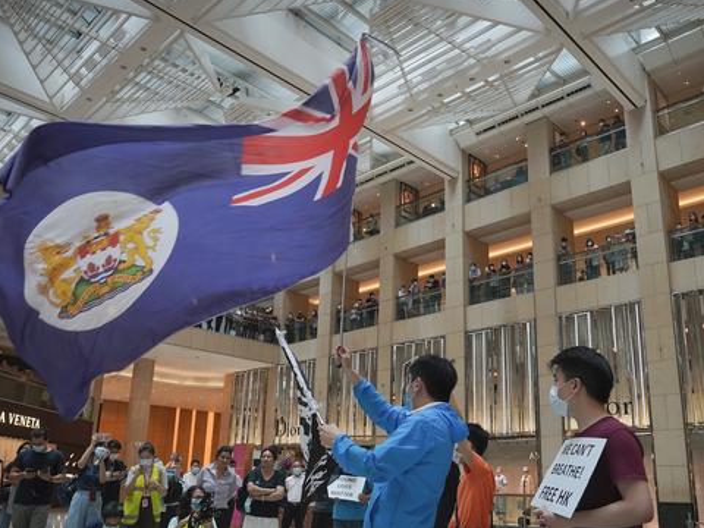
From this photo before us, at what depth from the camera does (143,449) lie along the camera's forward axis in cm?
842

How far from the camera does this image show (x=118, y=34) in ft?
49.7

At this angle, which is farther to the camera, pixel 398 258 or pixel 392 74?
pixel 398 258

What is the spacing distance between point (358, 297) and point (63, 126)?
21.9m

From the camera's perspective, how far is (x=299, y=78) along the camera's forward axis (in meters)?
15.4

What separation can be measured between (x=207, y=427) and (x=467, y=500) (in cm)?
3372

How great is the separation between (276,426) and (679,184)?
48.9ft

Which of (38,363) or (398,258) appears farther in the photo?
(398,258)

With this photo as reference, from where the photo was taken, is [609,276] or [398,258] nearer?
[609,276]

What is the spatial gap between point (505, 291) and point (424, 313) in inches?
112

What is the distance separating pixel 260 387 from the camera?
24946mm

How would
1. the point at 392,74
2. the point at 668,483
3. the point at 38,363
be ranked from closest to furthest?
the point at 38,363 < the point at 668,483 < the point at 392,74

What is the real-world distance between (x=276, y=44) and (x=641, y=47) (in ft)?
28.7

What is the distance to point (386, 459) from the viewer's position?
2.92 metres

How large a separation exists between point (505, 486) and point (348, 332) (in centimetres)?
723

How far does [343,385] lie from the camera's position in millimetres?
21869

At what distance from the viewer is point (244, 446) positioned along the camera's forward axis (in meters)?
24.5

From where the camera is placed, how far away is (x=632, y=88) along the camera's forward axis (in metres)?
15.6

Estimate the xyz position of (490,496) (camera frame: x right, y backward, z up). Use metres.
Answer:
(0.94, -4.65, -1.57)

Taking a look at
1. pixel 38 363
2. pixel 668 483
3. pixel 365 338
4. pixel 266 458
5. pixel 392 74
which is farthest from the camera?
pixel 365 338

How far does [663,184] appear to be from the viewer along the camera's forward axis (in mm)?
15705

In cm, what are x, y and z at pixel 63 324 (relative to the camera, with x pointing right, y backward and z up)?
(-152, -372, -32)

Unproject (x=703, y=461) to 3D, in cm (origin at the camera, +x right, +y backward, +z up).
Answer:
(769, -1484, -432)
